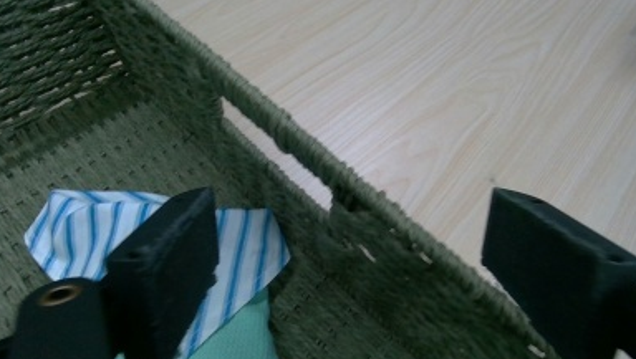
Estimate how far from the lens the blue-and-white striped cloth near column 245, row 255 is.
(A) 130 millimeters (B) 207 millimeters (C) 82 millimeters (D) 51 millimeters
B
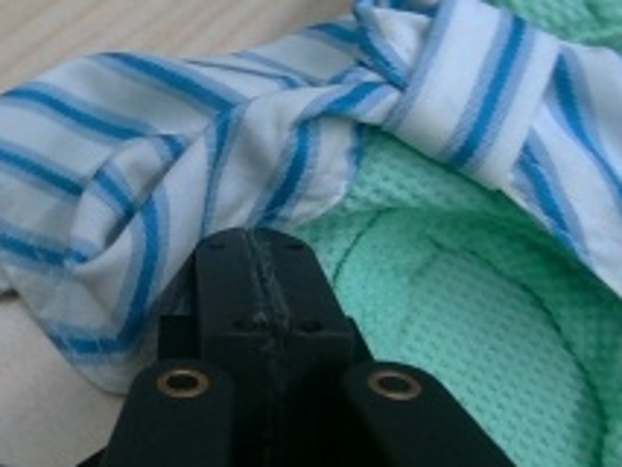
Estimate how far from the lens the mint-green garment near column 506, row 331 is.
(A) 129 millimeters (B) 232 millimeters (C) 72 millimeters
A
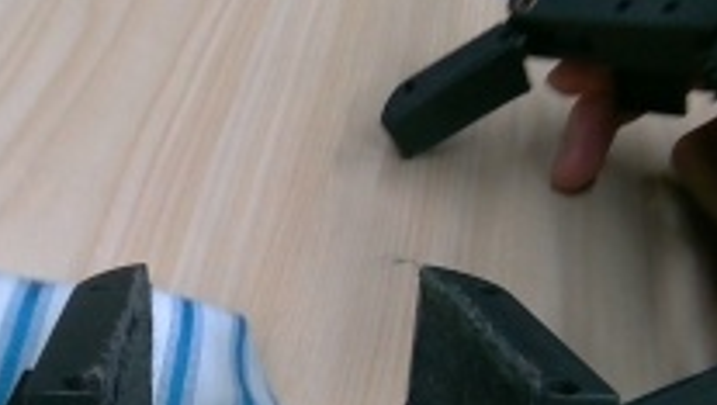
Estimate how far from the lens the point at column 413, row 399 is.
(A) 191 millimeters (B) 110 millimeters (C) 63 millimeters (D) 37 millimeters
B
